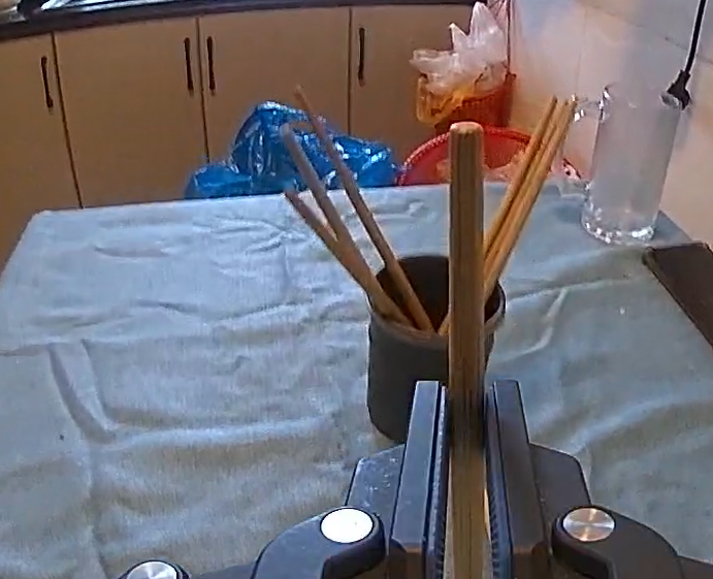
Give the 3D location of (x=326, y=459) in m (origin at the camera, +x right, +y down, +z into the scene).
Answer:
(-0.021, 0.108, 0.396)

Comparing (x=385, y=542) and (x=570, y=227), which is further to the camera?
(x=570, y=227)

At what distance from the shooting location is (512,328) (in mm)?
503

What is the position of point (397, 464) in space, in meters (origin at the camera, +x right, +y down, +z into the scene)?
(0.006, 0.028, 0.098)

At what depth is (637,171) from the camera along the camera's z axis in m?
0.572

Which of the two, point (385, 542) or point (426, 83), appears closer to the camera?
point (385, 542)

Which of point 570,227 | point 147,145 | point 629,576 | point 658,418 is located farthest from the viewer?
point 147,145

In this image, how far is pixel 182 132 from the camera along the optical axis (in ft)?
4.986

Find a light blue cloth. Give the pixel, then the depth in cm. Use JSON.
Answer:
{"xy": [162, 374], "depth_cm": 45.9}

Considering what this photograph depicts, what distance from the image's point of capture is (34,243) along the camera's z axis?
0.601m

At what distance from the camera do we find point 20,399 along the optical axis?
42.7cm

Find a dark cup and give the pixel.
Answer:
[433,362]

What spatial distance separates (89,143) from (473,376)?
1.598 m

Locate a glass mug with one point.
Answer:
[623, 178]

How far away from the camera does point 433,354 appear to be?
35.2 centimetres

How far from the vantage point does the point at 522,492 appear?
85 millimetres

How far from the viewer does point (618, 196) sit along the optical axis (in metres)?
0.594

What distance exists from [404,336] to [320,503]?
0.116 m

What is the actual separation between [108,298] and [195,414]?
0.166 metres

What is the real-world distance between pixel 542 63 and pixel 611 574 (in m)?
1.274
